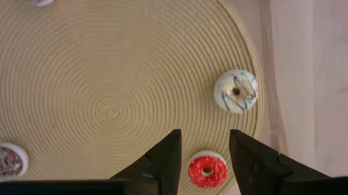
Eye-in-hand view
Robot self-check: advance 4.4 centimetres in gripper direction; still short of the red donut at (207, 169)? Answer yes or no.

Yes

Please check if the fingers are aligned to the red donut at (207, 169) within 5 centimetres. Answer yes or no.

No

